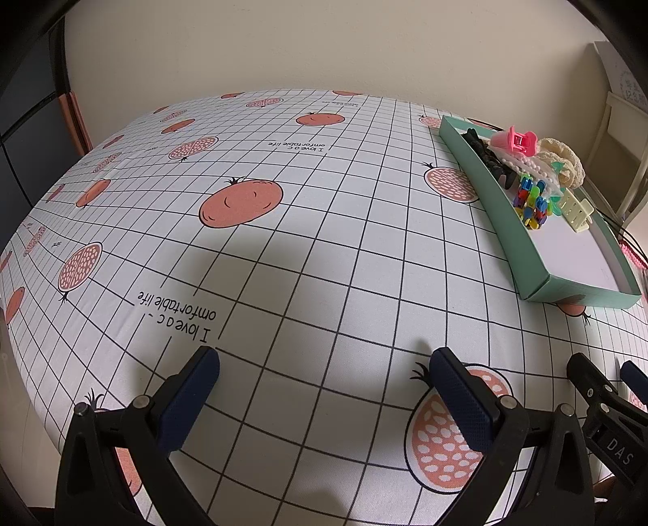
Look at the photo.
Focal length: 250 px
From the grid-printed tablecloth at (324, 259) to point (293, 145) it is 0.171m.
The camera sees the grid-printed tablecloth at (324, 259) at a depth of 0.150m.
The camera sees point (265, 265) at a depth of 0.147m.
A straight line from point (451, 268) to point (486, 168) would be 0.118m long.
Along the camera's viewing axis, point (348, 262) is 0.148m out.
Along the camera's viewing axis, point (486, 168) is 0.174m out.
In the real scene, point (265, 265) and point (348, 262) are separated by 0.050m, point to point.
